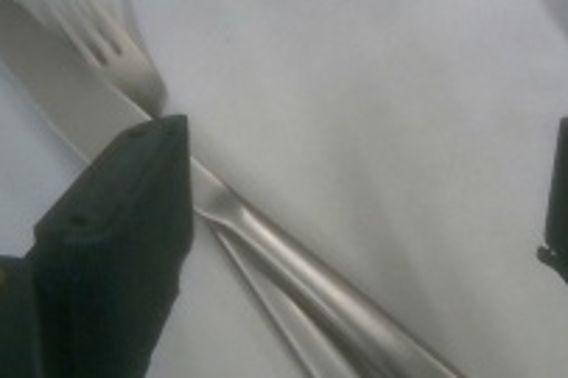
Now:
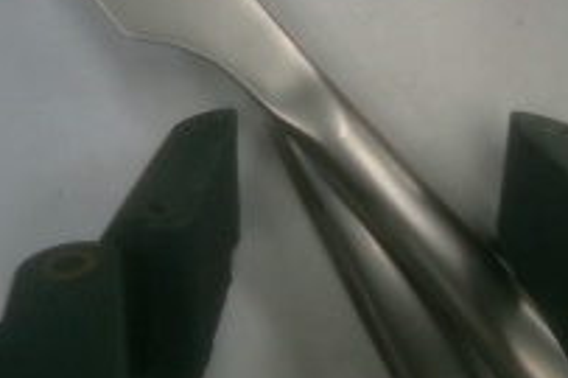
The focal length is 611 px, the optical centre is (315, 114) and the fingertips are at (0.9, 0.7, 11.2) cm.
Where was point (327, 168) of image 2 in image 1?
[251, 255]
